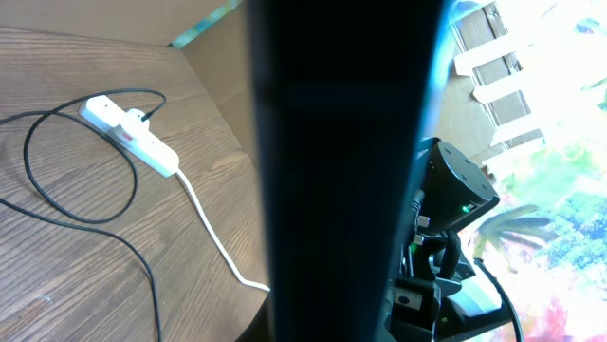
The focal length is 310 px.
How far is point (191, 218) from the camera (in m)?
0.676
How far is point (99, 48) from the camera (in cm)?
66.6
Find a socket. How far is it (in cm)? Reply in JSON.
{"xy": [123, 126], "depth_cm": 55.7}
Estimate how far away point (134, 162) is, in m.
0.606
